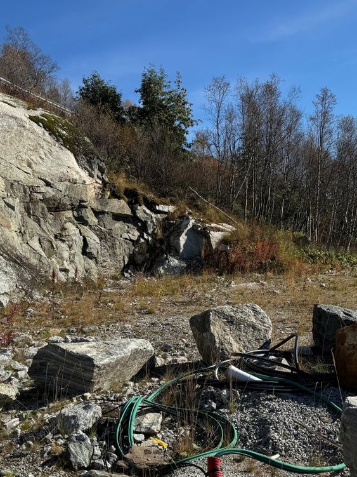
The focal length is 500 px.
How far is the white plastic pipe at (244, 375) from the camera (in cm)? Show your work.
Opposite edges: (228, 365), (260, 381)
True span ≈ 33.9 cm
Apparent span = √((260 − 228)² + (381 − 365)²) = 36 px
Depth = focal length × true span / apparent span = 500 × 33.9 / 36 = 470.8 cm
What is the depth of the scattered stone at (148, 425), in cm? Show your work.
Opposite edges: (134, 423), (161, 423)
True span ≈ 21.5 cm
Apparent span = 161 − 134 = 27 px
Depth = focal length × true span / apparent span = 500 × 21.5 / 27 = 398.1 cm
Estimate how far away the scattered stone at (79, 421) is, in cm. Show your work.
Opposite edges: (56, 420), (101, 415)
True span ≈ 34.8 cm
Apparent span = √((101 − 56)² + (420 − 415)²) = 45 px
Depth = focal length × true span / apparent span = 500 × 34.8 / 45 = 386.7 cm
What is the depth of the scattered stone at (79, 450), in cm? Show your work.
Opposite edges: (79, 431), (79, 469)
True span ≈ 26.6 cm
Apparent span = 469 − 431 = 38 px
Depth = focal length × true span / apparent span = 500 × 26.6 / 38 = 350.0 cm
